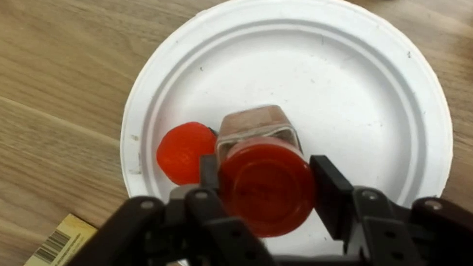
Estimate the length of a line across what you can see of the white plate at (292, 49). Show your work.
Physical span ≈ 20.0 cm
Edges: (129, 94), (445, 100)
Apparent span = √((445 − 129)² + (100 − 94)²) = 316 px
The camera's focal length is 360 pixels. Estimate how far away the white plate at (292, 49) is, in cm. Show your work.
Depth = focal length × physical span ÷ apparent span = 360 × 20.0 ÷ 316 = 22.8 cm
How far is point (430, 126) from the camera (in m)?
0.225
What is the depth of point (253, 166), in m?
0.152
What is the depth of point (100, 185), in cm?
28.5
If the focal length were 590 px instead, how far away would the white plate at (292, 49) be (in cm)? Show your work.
Depth = focal length × physical span ÷ apparent span = 590 × 20.0 ÷ 316 = 37.3 cm
